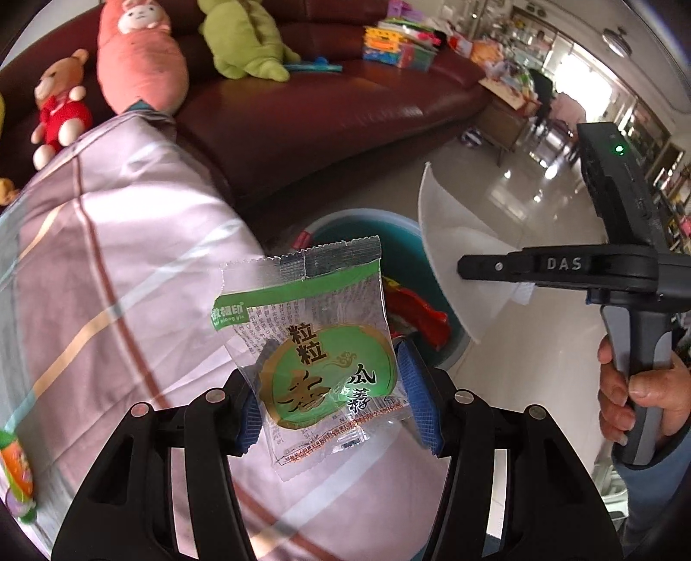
**Question:** Okay, the dark red leather sofa located at x=328, y=108 versus the spot at pixel x=546, y=335: which one's closer to the camera? Reply in plain English.
**Answer:** The dark red leather sofa located at x=328, y=108, I think.

**Question:** how much behind the spot at pixel x=288, y=285 is the spot at pixel x=430, y=316
A rough figure will do. Reply in plain English.
**Answer:** Something like 21 centimeters.

**Question:** What depth would a depth sensor at the camera report for the spot at pixel x=358, y=140? A rough figure will do. Reply in plain English.
**Answer:** About 61 centimeters.

**Question:** What distance separates the dark red leather sofa located at x=328, y=108 from the spot at pixel x=546, y=335? A rough figure will do. Reply in plain English.
**Answer:** I get 112 centimeters.

**Question:** Which is the more faraway one, the spot at pixel x=509, y=145 or the spot at pixel x=483, y=417? Reply in plain English.
**Answer:** The spot at pixel x=509, y=145 is the farther one.

**Question:** Roughly how far is the spot at pixel x=509, y=145 from the spot at pixel x=358, y=140 in the actual scene? A rough figure will do. Reply in plain English.
**Answer:** ~143 centimeters

